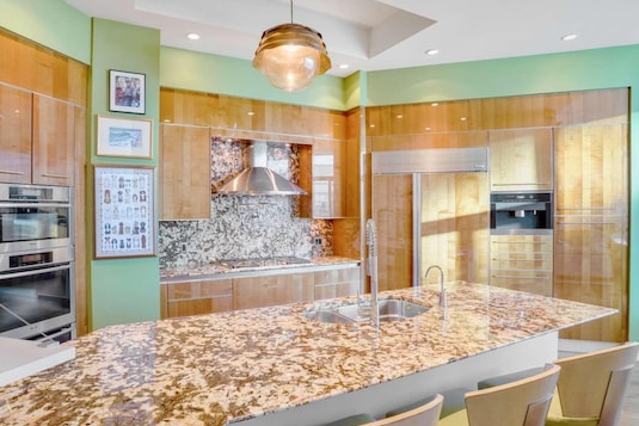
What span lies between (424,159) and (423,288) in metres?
1.86

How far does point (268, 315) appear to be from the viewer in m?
1.85

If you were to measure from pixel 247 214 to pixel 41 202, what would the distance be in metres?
2.03

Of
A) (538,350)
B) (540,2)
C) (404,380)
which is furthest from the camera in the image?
(540,2)

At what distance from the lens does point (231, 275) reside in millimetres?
3392

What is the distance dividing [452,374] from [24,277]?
2.56 metres

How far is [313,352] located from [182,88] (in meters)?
2.94

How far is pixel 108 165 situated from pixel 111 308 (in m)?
1.12

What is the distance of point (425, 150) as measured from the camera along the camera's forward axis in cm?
404

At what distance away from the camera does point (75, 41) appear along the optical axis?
264 cm

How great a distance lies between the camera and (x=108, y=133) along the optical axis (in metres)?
2.78

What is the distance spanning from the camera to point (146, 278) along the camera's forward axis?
2.94m

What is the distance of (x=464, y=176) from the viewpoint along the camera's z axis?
3972mm

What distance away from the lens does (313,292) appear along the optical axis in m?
3.86

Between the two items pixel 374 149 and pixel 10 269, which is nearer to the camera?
pixel 10 269

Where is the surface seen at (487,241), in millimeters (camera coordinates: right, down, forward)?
(1729, 298, 3930)

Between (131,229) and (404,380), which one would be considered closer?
(404,380)

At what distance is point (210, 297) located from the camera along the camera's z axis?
3.30 m

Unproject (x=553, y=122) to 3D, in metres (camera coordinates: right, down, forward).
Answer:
(2.32, -0.90, 3.84)

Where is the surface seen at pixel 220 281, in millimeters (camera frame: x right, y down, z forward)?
(-916, 627, 3340)

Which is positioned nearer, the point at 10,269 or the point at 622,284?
the point at 10,269

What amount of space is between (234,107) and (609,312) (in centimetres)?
331

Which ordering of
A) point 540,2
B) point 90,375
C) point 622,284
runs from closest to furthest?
point 90,375 → point 540,2 → point 622,284
